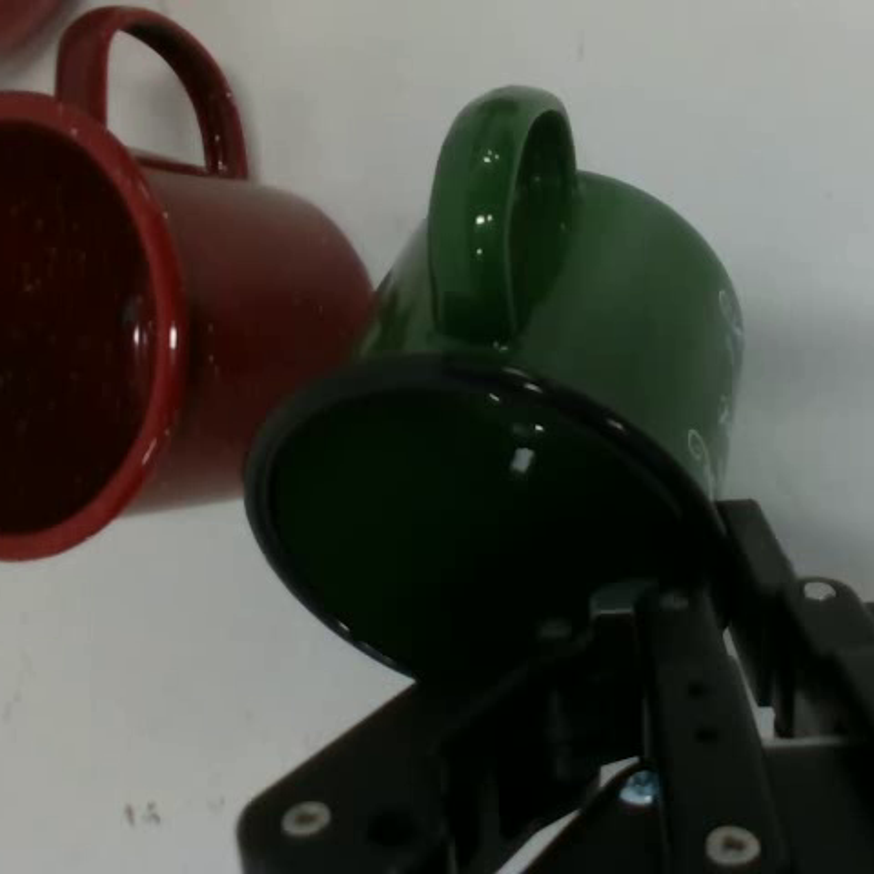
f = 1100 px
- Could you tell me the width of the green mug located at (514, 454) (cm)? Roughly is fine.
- 6 cm
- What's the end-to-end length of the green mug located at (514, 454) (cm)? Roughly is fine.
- 10 cm
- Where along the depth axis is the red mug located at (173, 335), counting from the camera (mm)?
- 222 mm
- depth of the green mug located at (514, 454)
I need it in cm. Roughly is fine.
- 22 cm
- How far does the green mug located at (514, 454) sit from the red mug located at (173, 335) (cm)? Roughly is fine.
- 7 cm
